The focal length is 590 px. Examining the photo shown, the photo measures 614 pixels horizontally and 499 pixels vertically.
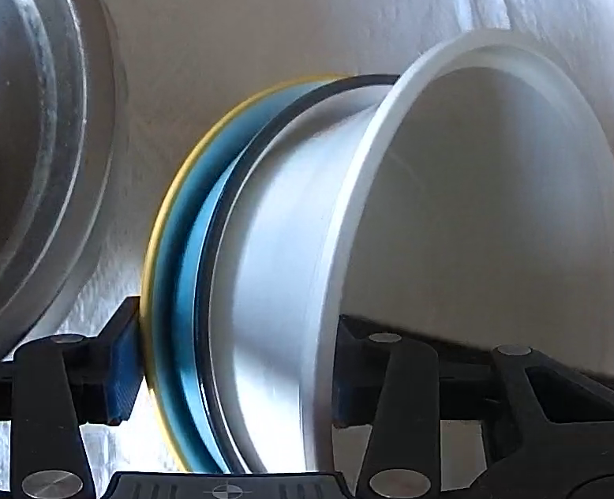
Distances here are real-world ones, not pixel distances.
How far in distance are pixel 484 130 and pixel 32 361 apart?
0.135 m

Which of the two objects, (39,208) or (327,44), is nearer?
(39,208)

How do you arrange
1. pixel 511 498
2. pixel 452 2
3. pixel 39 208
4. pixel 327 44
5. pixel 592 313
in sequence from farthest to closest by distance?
pixel 452 2, pixel 327 44, pixel 592 313, pixel 39 208, pixel 511 498

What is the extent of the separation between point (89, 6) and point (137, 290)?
0.332 feet

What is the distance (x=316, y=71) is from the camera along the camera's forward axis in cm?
26.5

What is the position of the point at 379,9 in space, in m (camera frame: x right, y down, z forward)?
(0.041, -0.127, 0.297)

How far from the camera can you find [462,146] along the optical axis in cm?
17.1

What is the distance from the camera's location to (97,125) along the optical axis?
14.4 cm

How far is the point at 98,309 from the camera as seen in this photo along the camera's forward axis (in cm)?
19.6

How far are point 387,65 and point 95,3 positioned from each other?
18.2 cm

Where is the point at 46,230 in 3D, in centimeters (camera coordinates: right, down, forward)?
(-6.4, -0.4, 13.7)

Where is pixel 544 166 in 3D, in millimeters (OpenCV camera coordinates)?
(73, -23, 169)

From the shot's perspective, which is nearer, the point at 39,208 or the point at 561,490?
the point at 561,490

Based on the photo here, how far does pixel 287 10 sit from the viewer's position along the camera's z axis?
260 millimetres

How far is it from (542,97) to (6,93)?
0.527ft

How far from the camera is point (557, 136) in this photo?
16.1 cm

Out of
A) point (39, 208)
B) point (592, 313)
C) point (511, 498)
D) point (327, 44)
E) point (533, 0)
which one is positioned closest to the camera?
point (511, 498)

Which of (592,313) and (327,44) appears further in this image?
(327,44)

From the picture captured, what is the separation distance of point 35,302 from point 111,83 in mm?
62

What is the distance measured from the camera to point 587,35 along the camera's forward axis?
1.454 feet

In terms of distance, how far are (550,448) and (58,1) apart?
155 millimetres

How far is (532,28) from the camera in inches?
15.46

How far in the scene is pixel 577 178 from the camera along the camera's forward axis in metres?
0.167
